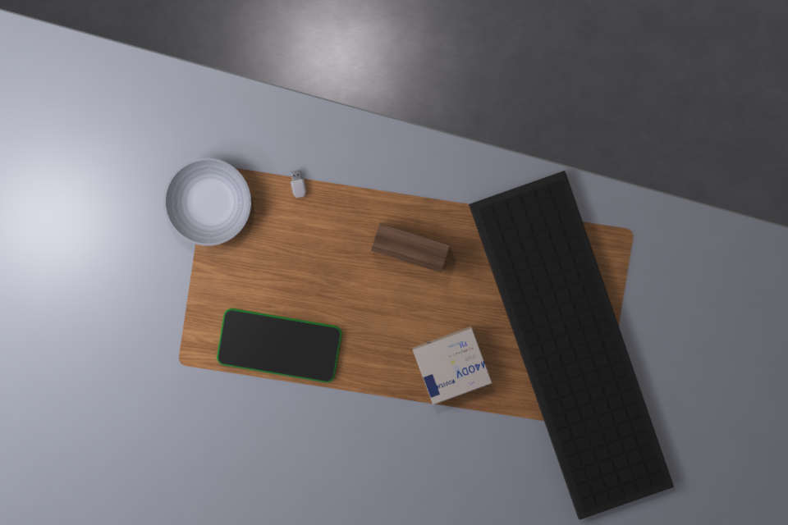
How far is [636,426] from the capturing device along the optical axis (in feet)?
4.945

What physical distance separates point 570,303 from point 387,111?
2.671 feet

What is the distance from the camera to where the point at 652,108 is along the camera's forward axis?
2202 millimetres

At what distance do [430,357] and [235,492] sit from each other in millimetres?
314

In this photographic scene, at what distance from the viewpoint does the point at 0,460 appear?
152.7cm

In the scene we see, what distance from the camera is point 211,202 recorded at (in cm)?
150.7

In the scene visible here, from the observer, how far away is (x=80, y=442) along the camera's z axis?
1.526m

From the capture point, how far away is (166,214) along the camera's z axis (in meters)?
1.482

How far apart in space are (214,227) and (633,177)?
985 millimetres

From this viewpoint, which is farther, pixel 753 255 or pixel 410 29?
pixel 410 29

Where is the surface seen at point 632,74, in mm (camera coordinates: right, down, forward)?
(448, -354, 2199)

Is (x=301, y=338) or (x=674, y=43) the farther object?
(x=674, y=43)

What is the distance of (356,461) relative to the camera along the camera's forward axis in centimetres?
152.7

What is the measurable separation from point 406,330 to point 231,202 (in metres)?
0.281

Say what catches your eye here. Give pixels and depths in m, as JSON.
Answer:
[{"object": "keyboard", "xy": [571, 344], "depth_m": 1.506}, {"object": "bowl", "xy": [207, 202], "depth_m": 1.507}]

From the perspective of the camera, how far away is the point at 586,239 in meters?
1.500

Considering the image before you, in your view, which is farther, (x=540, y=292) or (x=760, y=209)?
(x=760, y=209)

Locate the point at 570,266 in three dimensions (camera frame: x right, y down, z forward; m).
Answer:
(0.227, 0.005, 1.498)
